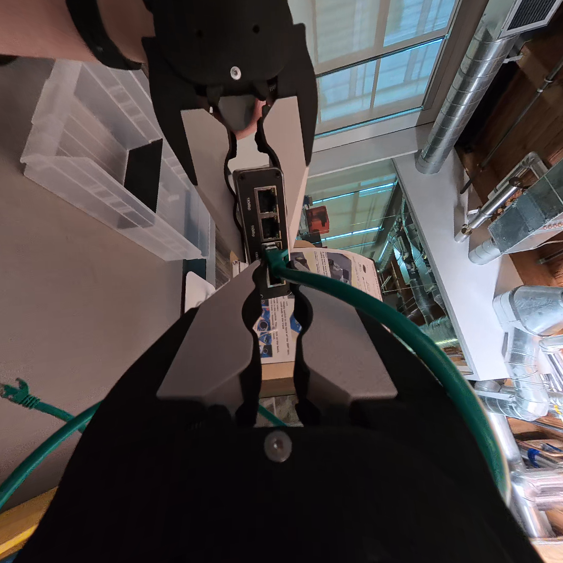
please estimate depth for the surface at (x=217, y=231)
Use m.
Answer:
Approx. 1.41 meters
How far back is the surface at (x=418, y=249) relative to the surface at (x=67, y=412), as seen by the camera? Use m.
Answer:
Approx. 3.35 meters
camera to the surface at (x=156, y=422) distance pls
Use m.
Answer:
Approx. 0.06 meters
How far away from the viewer does the surface at (x=476, y=185) sit? Use m.
Answer:
Approx. 2.96 meters
Depth reading at the surface at (x=544, y=369)? Use m.
Answer:
Approx. 2.22 meters
Report the depth value at the surface at (x=533, y=67). Use m.
Answer:
Approx. 1.99 meters
What's the distance between the surface at (x=217, y=231) and the surface at (x=156, y=422)? Use m.
Answer:
Approx. 1.44 meters
